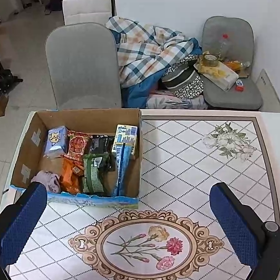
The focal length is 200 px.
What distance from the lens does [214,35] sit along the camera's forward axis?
109.6 cm

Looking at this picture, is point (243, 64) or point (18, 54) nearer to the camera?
point (243, 64)

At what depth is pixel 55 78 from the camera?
3.262 ft

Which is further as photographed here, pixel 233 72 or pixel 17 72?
pixel 17 72

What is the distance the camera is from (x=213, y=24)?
1057 mm

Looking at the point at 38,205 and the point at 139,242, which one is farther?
the point at 139,242

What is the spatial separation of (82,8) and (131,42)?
0.54 metres

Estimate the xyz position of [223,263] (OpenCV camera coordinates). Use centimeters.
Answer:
(23.2, 33.6, 42.5)

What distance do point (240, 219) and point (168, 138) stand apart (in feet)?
1.81

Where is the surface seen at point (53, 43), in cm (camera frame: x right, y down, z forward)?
(-43.6, -49.0, 85.4)

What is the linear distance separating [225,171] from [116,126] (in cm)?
36.6

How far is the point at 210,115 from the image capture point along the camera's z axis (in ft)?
2.22

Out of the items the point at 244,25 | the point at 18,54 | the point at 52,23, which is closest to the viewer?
the point at 244,25

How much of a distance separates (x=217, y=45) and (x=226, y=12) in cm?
24.4

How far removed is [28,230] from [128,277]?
17.87 inches

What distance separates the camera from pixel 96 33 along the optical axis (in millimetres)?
833

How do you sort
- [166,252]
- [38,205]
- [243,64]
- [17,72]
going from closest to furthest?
[38,205]
[166,252]
[243,64]
[17,72]

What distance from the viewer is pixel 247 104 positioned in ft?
3.58

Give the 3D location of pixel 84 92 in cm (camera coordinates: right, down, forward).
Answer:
(-31.4, -27.0, 107.1)

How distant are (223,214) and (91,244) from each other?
47.1 cm

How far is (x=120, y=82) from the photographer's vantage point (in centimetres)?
108.6

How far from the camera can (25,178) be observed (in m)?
0.50

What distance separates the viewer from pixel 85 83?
1.03 meters
